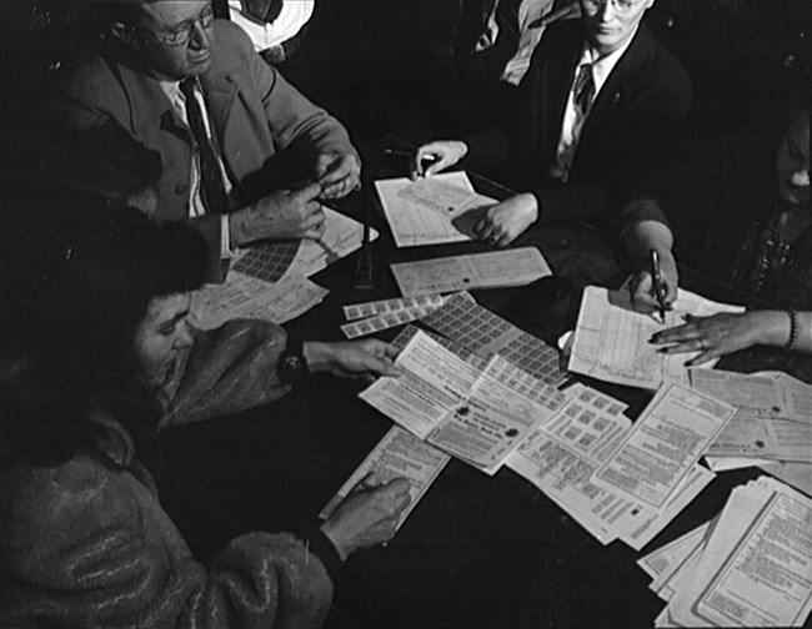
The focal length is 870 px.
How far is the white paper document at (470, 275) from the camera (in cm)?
184.4
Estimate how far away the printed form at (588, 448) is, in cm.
147.4
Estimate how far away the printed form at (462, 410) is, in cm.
158.9
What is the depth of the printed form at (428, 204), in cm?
197.9
